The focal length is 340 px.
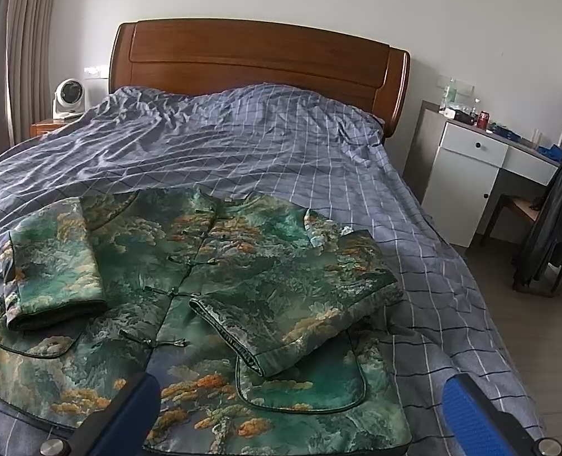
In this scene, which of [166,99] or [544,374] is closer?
[544,374]

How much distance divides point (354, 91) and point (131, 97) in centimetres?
123.5

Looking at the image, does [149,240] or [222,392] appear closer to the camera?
[222,392]

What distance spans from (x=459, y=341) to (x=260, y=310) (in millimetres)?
308

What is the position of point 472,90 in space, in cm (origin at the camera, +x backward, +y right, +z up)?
(-184.5, 120.9, 93.5)

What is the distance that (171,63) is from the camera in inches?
72.54

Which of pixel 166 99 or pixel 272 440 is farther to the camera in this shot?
pixel 166 99

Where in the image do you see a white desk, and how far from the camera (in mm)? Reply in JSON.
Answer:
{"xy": [475, 165], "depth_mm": 1632}

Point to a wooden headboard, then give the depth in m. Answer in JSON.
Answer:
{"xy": [251, 59], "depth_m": 1.821}

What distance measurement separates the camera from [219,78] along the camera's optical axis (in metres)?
1.863

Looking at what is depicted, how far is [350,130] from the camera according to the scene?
59.82 inches

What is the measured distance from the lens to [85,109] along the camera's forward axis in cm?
206.1

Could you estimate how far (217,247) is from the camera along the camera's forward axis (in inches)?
22.84

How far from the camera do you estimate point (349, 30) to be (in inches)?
71.08

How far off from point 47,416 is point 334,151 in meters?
1.327

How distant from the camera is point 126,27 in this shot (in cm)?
176.4

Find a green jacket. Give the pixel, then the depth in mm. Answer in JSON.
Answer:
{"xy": [196, 311], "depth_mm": 395}

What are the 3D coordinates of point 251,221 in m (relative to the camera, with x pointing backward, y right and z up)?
(-0.670, -0.057, 0.013)

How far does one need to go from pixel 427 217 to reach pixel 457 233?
3.411 ft

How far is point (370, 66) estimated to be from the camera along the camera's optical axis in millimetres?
1796
